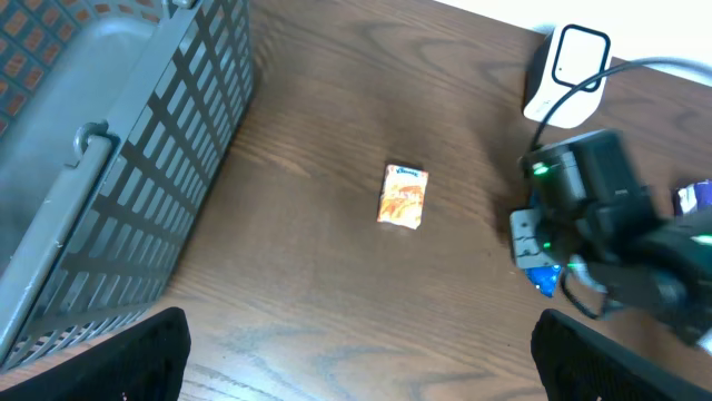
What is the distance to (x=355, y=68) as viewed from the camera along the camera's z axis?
20.71 inches

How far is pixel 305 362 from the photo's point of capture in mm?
417

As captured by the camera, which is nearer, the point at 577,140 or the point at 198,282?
the point at 577,140

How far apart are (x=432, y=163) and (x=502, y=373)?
0.920ft

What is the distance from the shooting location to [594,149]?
257 millimetres

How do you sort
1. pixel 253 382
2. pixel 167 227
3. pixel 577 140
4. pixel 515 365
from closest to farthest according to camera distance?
1. pixel 577 140
2. pixel 167 227
3. pixel 253 382
4. pixel 515 365

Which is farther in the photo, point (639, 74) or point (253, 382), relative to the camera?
point (639, 74)

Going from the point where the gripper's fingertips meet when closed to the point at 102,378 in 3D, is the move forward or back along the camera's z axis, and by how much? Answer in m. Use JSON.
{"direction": "back", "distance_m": 0.028}

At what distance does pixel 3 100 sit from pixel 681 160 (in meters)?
0.905

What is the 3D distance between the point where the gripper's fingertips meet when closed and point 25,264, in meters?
0.175

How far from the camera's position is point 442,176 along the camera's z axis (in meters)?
0.497

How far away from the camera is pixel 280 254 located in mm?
446

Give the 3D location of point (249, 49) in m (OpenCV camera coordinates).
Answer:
(-0.117, -0.162, 0.386)

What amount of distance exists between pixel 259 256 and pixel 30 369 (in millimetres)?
261

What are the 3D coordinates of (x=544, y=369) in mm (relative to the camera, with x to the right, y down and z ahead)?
(47, 43, 91)

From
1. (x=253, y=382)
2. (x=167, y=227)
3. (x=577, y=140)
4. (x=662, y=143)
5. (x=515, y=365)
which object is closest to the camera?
(x=577, y=140)

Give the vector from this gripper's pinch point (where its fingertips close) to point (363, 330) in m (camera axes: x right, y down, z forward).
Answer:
(0.007, 0.122, 0.338)

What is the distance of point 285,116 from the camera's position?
0.495 m

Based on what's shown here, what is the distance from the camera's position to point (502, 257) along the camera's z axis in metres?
0.477

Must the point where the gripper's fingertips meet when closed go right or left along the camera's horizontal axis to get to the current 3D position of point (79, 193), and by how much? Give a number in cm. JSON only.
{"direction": "left", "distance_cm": 14.0}

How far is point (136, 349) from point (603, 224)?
0.934ft

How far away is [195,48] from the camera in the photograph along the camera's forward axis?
26.0 centimetres

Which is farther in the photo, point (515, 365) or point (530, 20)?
point (530, 20)

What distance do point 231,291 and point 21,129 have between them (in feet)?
1.025

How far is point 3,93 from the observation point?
1.292ft

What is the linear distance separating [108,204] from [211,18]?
0.507ft

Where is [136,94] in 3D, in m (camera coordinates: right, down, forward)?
(-0.133, -0.064, 0.215)
